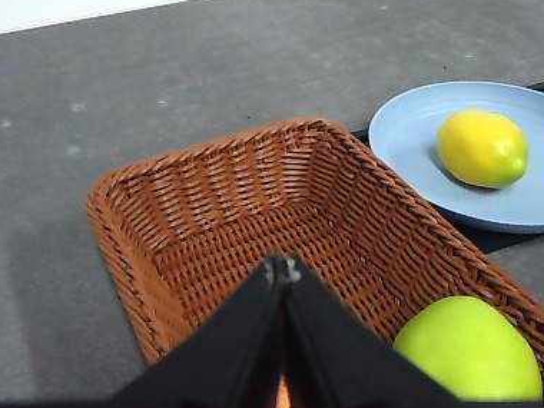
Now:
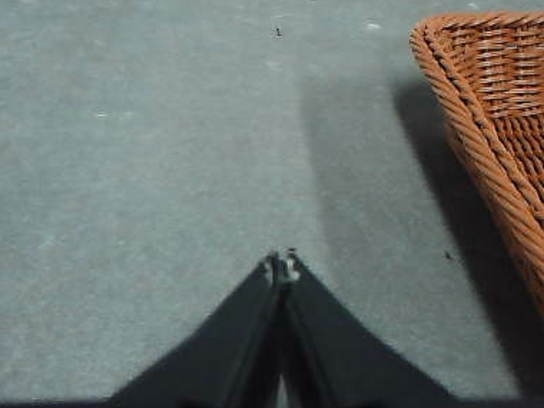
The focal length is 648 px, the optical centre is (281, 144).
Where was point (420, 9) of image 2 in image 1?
[116, 119]
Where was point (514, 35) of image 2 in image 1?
[178, 171]
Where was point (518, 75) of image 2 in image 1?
[190, 200]
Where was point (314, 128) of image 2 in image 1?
[24, 294]
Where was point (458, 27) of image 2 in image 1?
[130, 179]
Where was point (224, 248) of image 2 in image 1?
out of view
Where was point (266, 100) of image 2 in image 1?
out of view
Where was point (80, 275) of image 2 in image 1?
out of view
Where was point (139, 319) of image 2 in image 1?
out of view
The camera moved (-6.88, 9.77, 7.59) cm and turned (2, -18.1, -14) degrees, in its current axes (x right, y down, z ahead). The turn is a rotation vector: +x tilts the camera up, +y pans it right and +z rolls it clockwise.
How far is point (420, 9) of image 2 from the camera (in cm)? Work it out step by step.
Match in image 1: (116, 119)
Lens distortion: small
Corrected for the turn = (116, 119) rotated by (-2, 18.1, 14) degrees = (330, 129)
Parallax in y = 129 - 9 = 120 px
Pixels from centre = 129 - 144 = -15 px
Depth = (focal length * move down - pixels from centre * move ahead) / parallax = (648 * 9.77 - (-15) * 7.59) / 120 = (6330.96 - (-113.85)) / 120 = 6444.81 / 120 = 53.7 cm
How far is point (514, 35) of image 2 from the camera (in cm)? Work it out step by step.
Match in image 1: (178, 171)
Lens distortion: small
Corrected for the turn = (178, 171) rotated by (-2, 18.1, 14) degrees = (376, 193)
Parallax in y = 193 - 35 = 158 px
Pixels from centre = 193 - 144 = 49 px
Depth = (focal length * move down - pixels from centre * move ahead) / parallax = (648 * 9.77 - 49 * 7.59) / 158 = (6330.96 - 371.91) / 158 = 5959.05 / 158 = 37.7 cm
